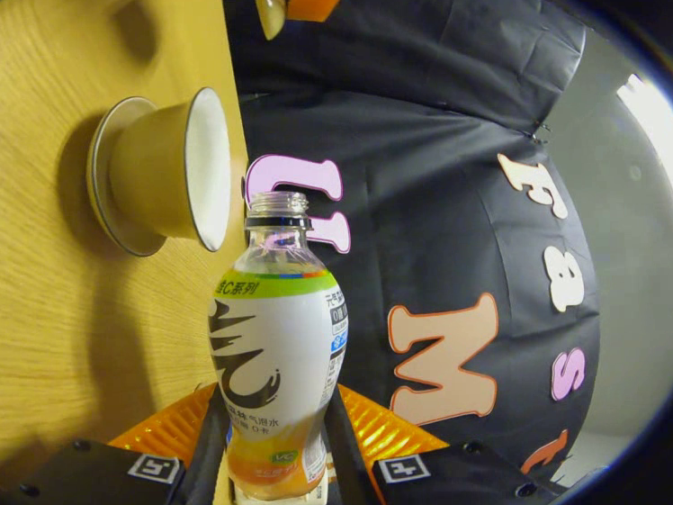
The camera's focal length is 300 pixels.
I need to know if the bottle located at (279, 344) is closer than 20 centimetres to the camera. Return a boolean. True
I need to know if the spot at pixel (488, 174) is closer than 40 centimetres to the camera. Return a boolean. False
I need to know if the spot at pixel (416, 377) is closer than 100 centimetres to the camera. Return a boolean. True
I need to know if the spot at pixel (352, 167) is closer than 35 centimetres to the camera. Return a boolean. False
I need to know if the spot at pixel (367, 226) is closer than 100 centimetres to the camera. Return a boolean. True
